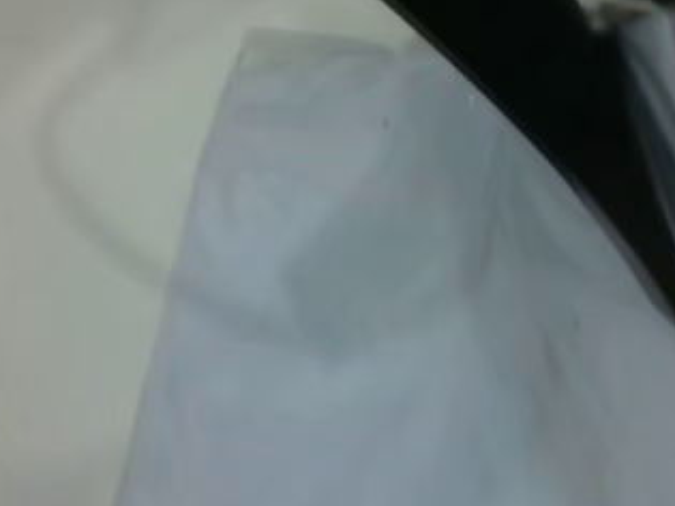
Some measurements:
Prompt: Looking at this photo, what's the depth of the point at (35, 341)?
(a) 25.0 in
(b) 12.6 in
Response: (b) 12.6 in

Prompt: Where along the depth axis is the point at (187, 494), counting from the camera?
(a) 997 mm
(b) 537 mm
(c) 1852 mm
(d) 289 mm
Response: (d) 289 mm

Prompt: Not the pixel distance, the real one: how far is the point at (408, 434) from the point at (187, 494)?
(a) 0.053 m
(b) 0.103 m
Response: (a) 0.053 m

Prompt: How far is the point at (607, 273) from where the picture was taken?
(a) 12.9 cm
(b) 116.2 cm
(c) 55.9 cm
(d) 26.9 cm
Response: (d) 26.9 cm

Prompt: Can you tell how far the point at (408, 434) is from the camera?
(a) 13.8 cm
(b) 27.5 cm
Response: (b) 27.5 cm

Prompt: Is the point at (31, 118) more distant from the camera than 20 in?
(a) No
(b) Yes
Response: (a) No

